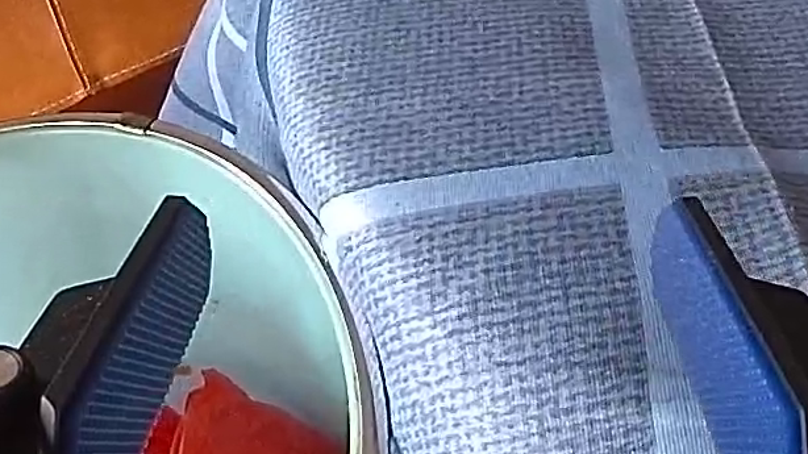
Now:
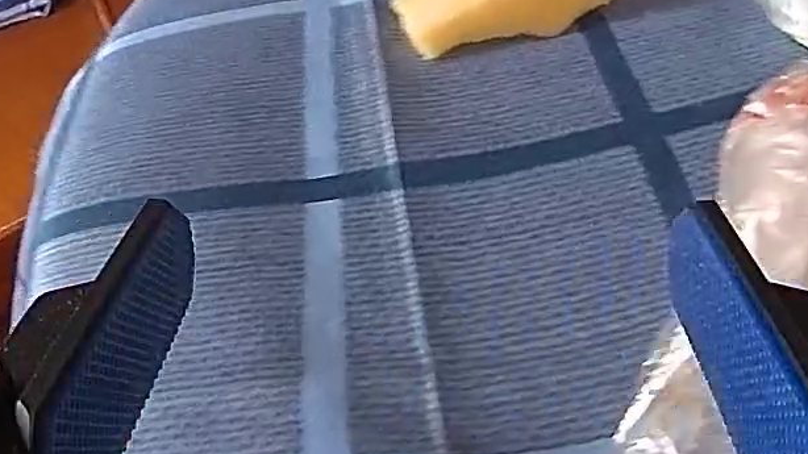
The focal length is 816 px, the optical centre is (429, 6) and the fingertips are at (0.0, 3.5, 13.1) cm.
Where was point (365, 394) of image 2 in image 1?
[662, 90]
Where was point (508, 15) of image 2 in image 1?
out of view
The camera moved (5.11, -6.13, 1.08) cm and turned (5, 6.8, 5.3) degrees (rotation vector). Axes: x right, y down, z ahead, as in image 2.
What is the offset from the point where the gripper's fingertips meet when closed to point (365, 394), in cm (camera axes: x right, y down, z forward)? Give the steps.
Match in image 1: (662, 90)
Lens distortion: too large to triangulate
Depth ≈ 17.9 cm
Right of the camera ≈ -1.5 cm
Down from the camera ≈ 9.3 cm
From the fingertips = (right, down, depth) - fingertips = (-1.5, 9.3, 17.9) - (0.0, 3.5, 13.1) = (-1.5, 5.8, 4.8) cm
Between the fingers? no
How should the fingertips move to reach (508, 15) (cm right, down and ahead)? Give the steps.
Match in image 1: out of view, so can't triangulate
Depth ≈ 28.4 cm
Right of the camera = (x - centre x) · depth / focal length = (508 - 429) · 28.4 / 816 = 2.7 cm
Down from the camera = (y - centre y) · depth / focal length = (15 - 6) · 28.4 / 816 = 0.3 cm
From the fingertips = (right, down, depth) - fingertips = (2.7, 0.3, 28.4) - (0.0, 3.5, 13.1) = (2.7, -3.2, 15.3) cm
Between the fingers? no
